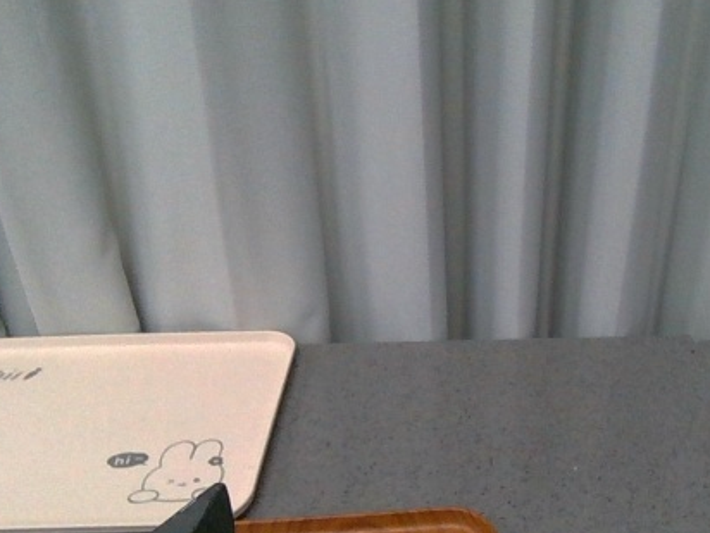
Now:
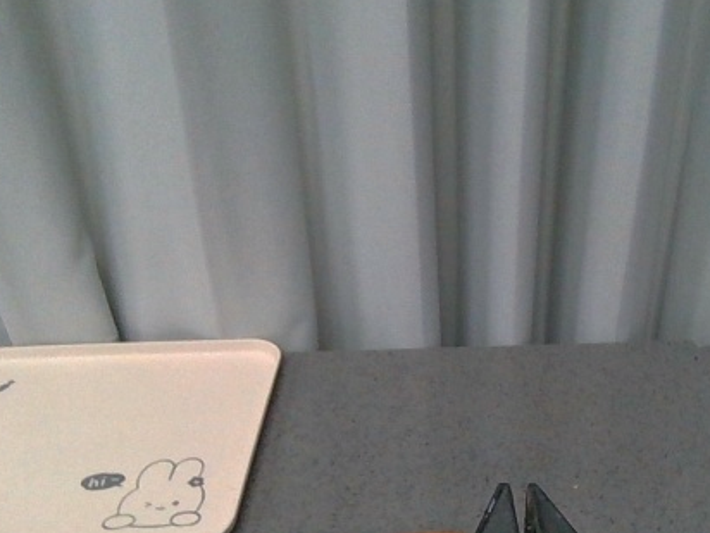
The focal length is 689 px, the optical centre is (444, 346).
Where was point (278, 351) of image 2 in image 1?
[292, 342]
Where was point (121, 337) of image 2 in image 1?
[143, 327]
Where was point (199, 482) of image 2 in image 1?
[218, 461]
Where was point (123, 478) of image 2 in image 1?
[146, 457]
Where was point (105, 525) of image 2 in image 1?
[131, 499]
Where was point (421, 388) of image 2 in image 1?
[429, 378]
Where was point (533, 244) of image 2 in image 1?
[537, 240]
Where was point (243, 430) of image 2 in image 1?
[260, 414]
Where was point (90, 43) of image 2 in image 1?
[120, 48]
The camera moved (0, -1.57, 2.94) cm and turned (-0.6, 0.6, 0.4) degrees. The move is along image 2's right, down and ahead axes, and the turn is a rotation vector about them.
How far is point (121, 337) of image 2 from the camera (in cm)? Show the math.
Match in image 1: (143, 327)
Lens distortion: small
Corrected for the turn = (143, 327) rotated by (0.6, -0.6, -0.4) degrees = (134, 322)
Shift in y = 322 − 337 = -15 px
Pixels from centre = 322 − 346 = -24 px
Depth = (focal length × move down − pixels from centre × move ahead) / shift = (689 × (-1.57) − (-24) × 2.94) / (-15) = (-1081.73 − (-70.56)) / (-15) = -1011.17 / (-15) = 67.4 cm
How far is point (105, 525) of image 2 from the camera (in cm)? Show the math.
Match in image 1: (131, 499)
Lens distortion: small
Corrected for the turn = (131, 499) rotated by (0.6, -0.6, -0.4) degrees = (124, 494)
Shift in y = 494 − 525 = -31 px
Pixels from centre = 494 − 346 = 148 px
Depth = (focal length × move down − pixels from centre × move ahead) / shift = (689 × (-1.57) − 148 × 2.94) / (-31) = (-1081.73 − 435.12) / (-31) = -1516.85 / (-31) = 48.9 cm
